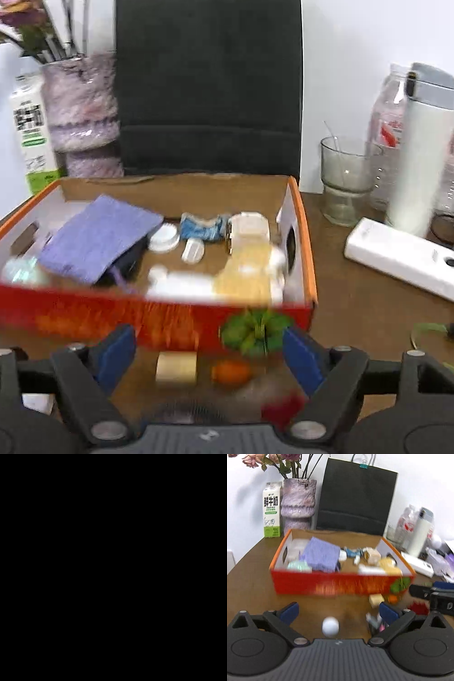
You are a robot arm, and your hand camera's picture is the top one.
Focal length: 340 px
gripper aperture needed for the beige block at pixel column 177, row 367? Round it.
=> 3 cm.
How distant is the white flask at pixel column 421, row 151 from the white lid at pixel column 165, row 238? Round it.
=> 32 cm.
The black paper bag at pixel column 210, row 77 or the white flask at pixel column 421, row 151, farther from camera?
=> The black paper bag.
The white power bank at pixel column 405, row 259 and the purple cloth at pixel column 101, row 241: distance? Round it.
=> 33 cm.
